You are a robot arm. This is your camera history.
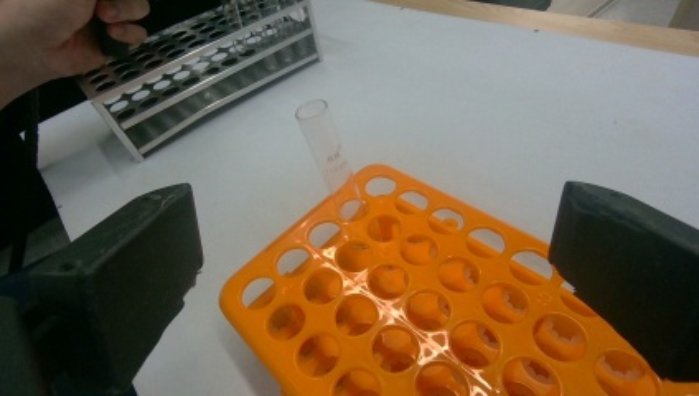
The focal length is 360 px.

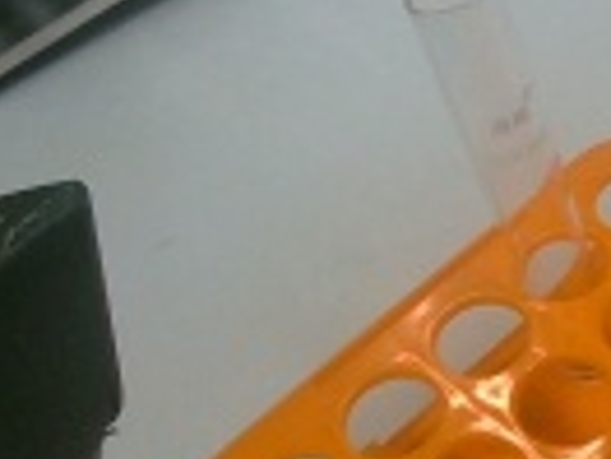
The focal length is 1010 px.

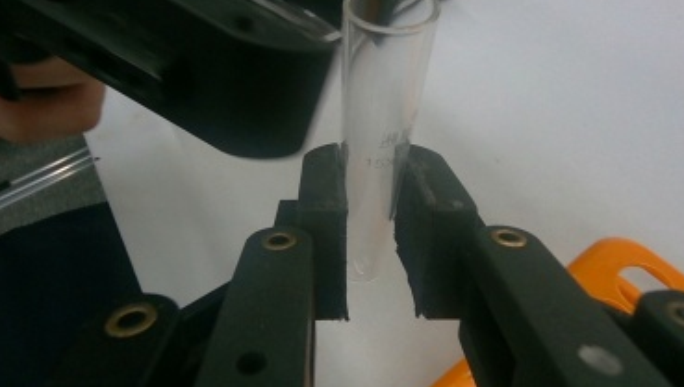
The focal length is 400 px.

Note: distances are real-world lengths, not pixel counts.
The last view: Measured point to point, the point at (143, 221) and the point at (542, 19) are thirty-three centimetres apart.
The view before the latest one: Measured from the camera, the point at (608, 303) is eighteen centimetres away.
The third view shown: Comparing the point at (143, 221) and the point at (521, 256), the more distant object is the point at (143, 221).
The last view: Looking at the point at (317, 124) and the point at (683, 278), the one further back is the point at (317, 124).
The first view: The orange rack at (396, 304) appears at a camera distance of sixteen centimetres.
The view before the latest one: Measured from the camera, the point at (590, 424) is seventeen centimetres away.
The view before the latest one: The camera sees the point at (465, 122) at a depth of sixteen centimetres.
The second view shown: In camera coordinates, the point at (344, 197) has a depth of thirty centimetres.
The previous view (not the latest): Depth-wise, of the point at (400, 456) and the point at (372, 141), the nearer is the point at (400, 456).
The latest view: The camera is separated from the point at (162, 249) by twenty-three centimetres.
